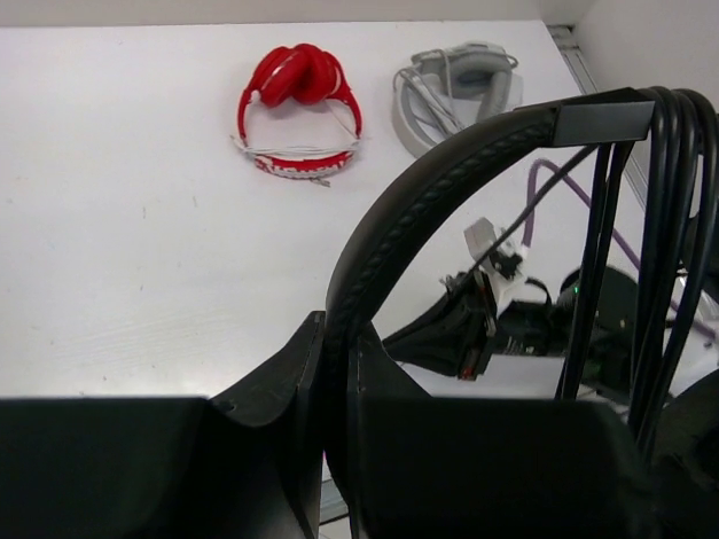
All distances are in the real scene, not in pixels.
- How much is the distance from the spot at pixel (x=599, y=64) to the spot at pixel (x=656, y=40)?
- 124 mm
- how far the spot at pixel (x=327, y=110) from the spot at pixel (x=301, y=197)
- 163 mm
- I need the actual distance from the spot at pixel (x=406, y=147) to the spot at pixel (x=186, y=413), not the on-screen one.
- 709 mm
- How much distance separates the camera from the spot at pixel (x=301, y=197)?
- 636 mm
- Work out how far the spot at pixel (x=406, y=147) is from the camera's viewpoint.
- 708 mm
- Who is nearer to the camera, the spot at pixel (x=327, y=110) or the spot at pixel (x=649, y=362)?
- the spot at pixel (x=649, y=362)
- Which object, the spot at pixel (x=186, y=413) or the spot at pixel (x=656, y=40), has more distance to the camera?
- the spot at pixel (x=656, y=40)
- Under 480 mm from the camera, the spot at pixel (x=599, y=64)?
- no
